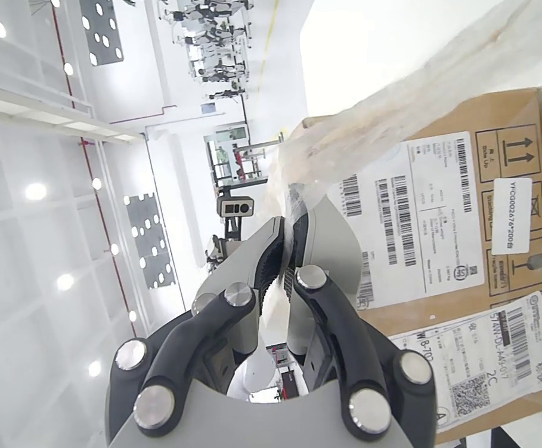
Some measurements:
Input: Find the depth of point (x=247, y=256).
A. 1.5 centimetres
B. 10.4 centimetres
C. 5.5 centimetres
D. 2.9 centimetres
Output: B
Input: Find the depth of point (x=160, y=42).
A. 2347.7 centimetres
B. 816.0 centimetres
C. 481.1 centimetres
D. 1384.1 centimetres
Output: C
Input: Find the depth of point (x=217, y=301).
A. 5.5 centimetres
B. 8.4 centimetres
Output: B
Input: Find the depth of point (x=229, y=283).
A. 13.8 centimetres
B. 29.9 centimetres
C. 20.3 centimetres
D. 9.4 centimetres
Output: D
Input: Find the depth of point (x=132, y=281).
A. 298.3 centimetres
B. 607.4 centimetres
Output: B
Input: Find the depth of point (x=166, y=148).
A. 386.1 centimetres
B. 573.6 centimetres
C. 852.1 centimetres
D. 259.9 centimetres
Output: B
